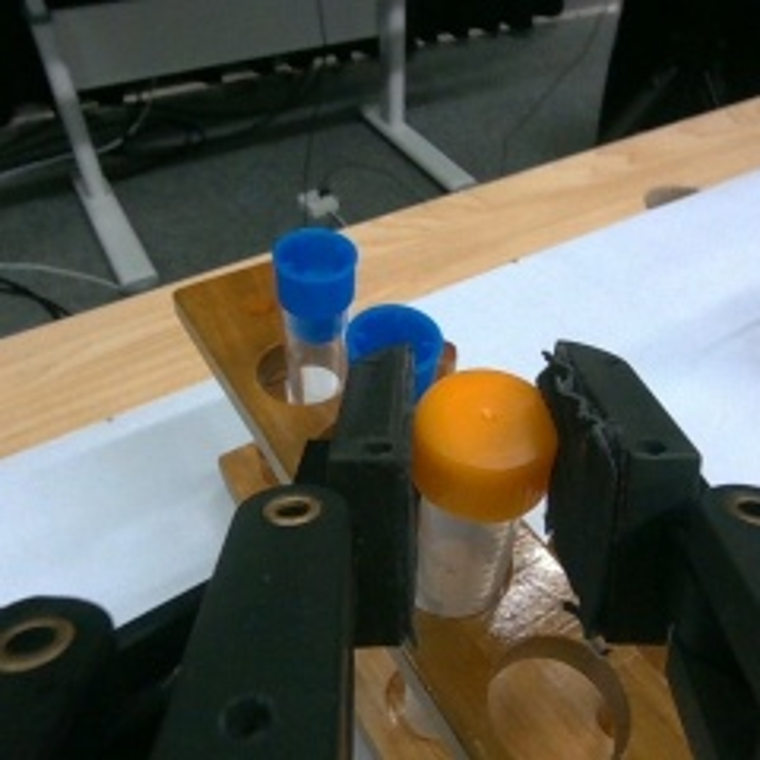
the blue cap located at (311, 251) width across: 0.6 inches
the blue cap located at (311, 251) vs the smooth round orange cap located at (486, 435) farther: The blue cap
